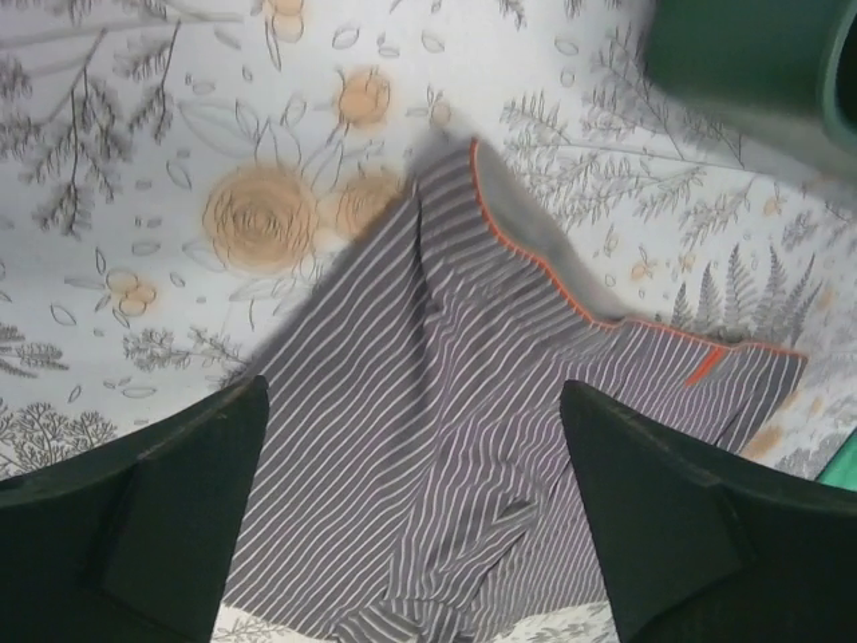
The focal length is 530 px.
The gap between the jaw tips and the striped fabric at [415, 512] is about 16.0 cm.
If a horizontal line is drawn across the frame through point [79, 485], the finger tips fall above it.
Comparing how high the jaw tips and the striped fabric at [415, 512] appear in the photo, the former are higher.
